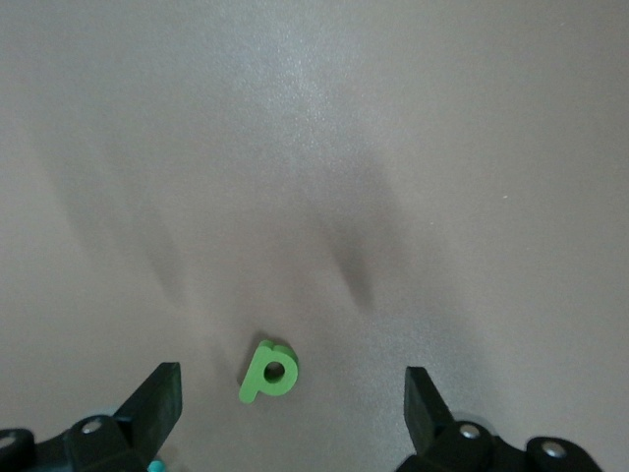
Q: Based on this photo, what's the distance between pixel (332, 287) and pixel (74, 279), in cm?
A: ~13.3cm
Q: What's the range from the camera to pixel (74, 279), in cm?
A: ~19.5cm
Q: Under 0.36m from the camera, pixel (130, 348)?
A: yes
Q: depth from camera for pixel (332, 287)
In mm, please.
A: ~194mm
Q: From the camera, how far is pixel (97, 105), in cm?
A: ~18.3cm
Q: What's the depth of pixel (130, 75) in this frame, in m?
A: ~0.181m
